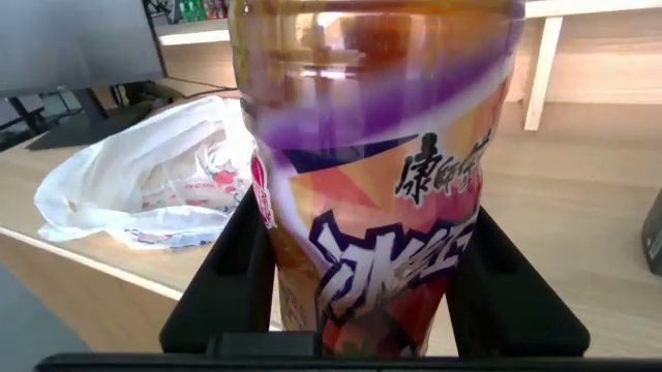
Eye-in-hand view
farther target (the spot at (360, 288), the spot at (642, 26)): spot at (642, 26)
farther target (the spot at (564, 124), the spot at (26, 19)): spot at (26, 19)
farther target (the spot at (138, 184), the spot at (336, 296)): spot at (138, 184)
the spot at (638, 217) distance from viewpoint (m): 0.34
